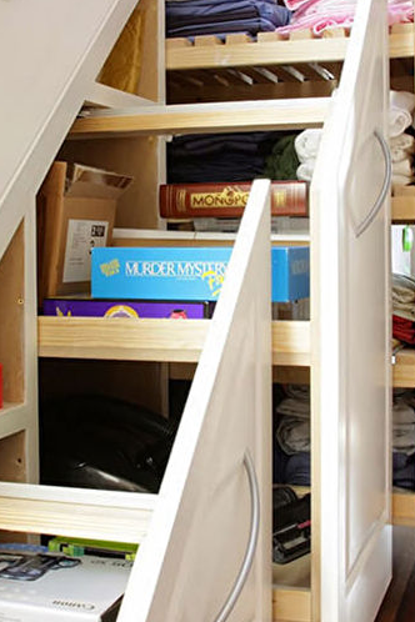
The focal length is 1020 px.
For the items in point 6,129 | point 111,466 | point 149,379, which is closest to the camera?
point 6,129

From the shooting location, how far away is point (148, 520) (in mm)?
1105

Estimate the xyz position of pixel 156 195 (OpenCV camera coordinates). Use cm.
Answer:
(-10, -22, 191)

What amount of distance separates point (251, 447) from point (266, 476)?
69mm

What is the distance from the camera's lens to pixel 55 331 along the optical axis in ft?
4.74

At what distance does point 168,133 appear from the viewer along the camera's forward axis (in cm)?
165

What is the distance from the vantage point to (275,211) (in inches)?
59.8

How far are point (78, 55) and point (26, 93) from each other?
0.17 metres

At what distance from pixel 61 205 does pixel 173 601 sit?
743 mm

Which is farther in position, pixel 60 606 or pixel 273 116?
pixel 273 116

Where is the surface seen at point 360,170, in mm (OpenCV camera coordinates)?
(211, -195, 1404)

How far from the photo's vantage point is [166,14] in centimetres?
197

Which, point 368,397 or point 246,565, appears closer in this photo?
point 246,565

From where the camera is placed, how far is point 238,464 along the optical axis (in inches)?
44.9

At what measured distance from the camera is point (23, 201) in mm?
1370

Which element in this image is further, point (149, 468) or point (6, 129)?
point (149, 468)

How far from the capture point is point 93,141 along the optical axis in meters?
1.92

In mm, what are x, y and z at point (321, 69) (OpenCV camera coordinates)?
(246, -522, 2173)

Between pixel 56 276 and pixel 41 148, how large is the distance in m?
0.22

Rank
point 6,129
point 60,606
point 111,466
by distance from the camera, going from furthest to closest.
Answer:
1. point 111,466
2. point 6,129
3. point 60,606

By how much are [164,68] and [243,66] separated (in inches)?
5.9

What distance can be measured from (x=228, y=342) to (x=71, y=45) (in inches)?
25.0

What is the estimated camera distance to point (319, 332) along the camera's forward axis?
1.27 m
